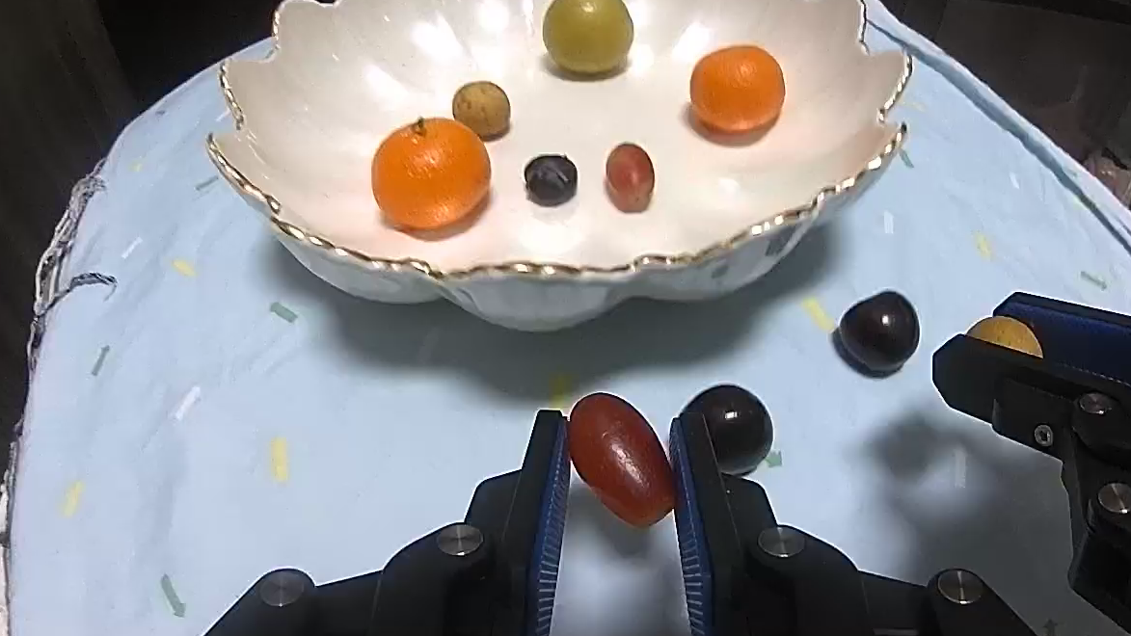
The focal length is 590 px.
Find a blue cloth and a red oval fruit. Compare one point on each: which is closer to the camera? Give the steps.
Blue cloth: at (227, 417), depth: about 16.8 cm
Red oval fruit: at (617, 452), depth: about 11.1 cm
Depths: 11.1 < 16.8
Closer: red oval fruit
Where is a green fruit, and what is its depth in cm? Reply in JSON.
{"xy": [585, 31], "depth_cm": 27.3}
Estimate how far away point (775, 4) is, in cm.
27.8
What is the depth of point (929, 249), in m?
0.227
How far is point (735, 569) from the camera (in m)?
0.074
